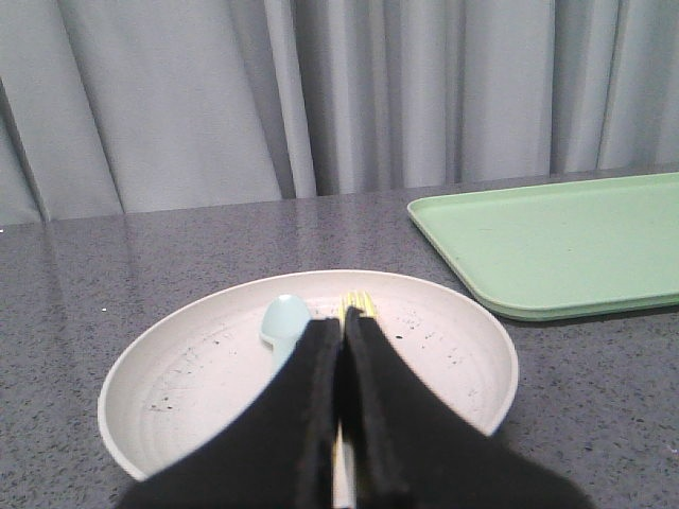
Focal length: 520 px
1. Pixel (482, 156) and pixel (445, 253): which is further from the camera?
pixel (482, 156)
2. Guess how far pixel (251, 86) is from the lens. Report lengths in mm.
606mm
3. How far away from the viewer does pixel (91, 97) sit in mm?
588mm
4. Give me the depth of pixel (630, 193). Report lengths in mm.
556mm
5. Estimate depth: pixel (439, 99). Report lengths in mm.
633mm
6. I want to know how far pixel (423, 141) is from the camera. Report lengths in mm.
644mm
